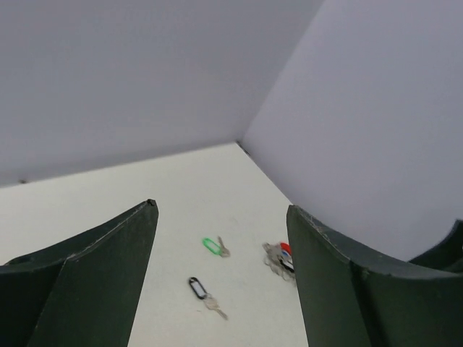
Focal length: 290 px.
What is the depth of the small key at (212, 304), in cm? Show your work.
Actual size: about 5.6 cm
Opposite edges: (205, 297), (227, 319)
Size in the image = sqrt((227 - 205)^2 + (319 - 297)^2) = 31 px
Depth = focal length * actual size / size in the image = 290 * 5.6 / 31 = 52.4 cm
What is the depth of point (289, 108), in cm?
87.1
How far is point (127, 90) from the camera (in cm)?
54.2
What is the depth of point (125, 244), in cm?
10.8
